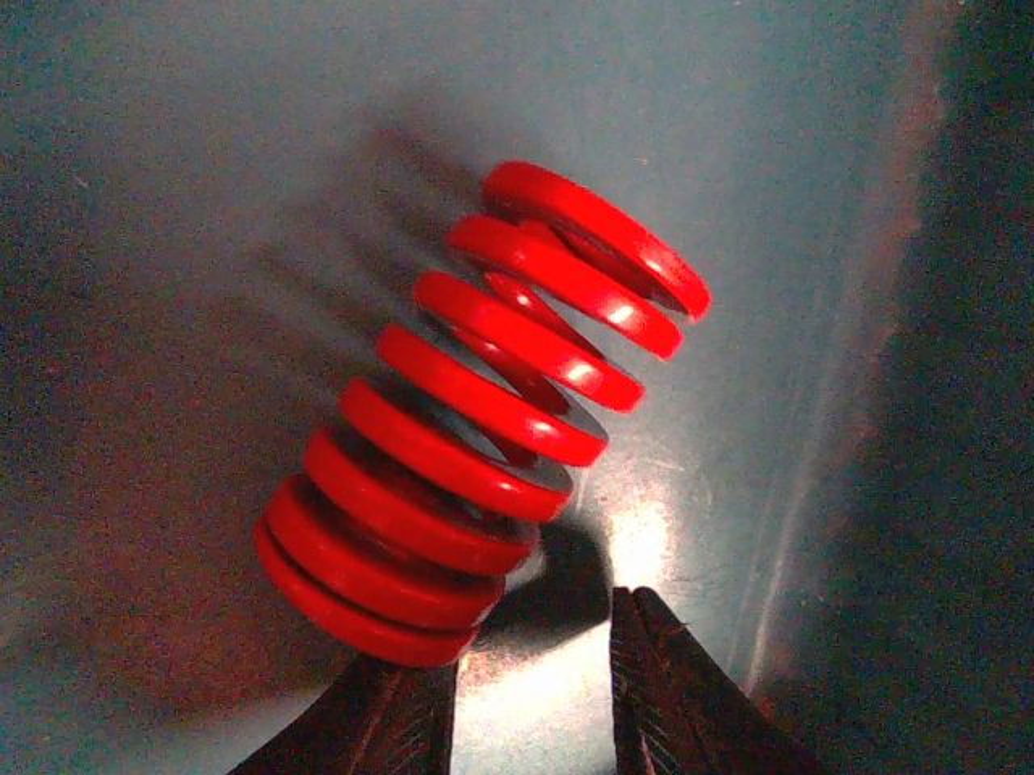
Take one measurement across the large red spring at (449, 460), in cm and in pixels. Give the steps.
Real size ≈ 5.0 cm
Edges: (332, 634), (618, 211)
Apparent size = √((618 - 332)² + (634 - 211)²) = 511 px
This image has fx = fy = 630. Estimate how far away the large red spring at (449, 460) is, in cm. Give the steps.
Depth = focal length · real size / apparent size = 630 · 5.0 / 511 = 6.2 cm
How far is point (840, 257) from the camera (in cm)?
9.6
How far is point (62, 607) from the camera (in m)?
0.084
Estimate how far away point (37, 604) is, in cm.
8.3
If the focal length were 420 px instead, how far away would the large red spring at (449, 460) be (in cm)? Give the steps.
Depth = focal length · real size / apparent size = 420 · 5.0 / 511 = 4.1 cm
